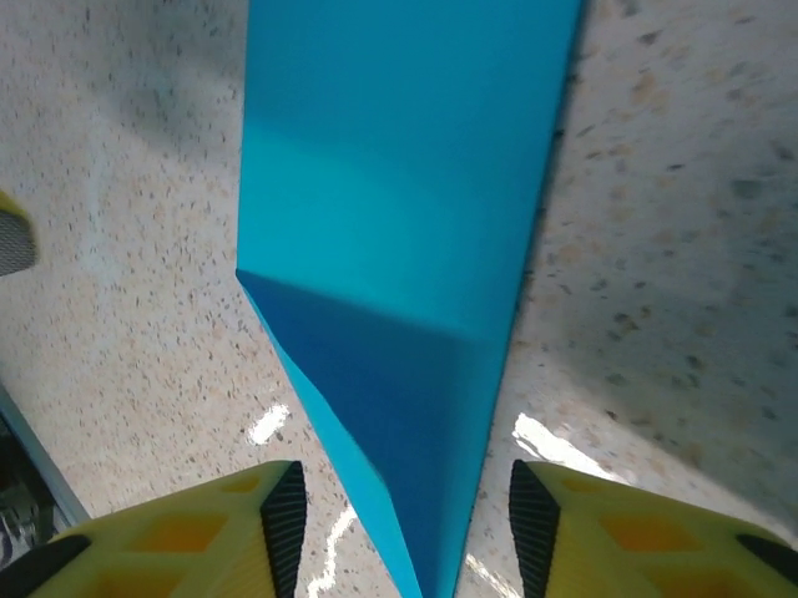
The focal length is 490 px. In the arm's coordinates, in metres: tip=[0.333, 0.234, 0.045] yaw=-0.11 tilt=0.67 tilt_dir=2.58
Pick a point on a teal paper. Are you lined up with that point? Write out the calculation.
Teal paper: pixel (400, 117)
Where the gripper would land, going straight down: (490, 420)
Error right in the image: about -0.026 m
Error up in the image: about 0.075 m
Image right, in the arm's axes = (cos(yaw), sin(yaw)) = (cos(-0.11), sin(-0.11)) = (0.994, -0.110)
Image up, in the arm's axes = (-sin(yaw), cos(yaw)) = (0.110, 0.994)
Move = error right * image right + error up * image up = -0.026 * (0.994, -0.110) + 0.075 * (0.110, 0.994) = (-0.018, 0.077) m
New position = tip + move = (0.333, 0.234) + (-0.018, 0.077) = (0.315, 0.311) m
Length of the move = sqrt((-0.018)^2 + 0.077^2) = 0.079 m
Lined up (within 0.02 m)? 0.079 >= 0.02, so no
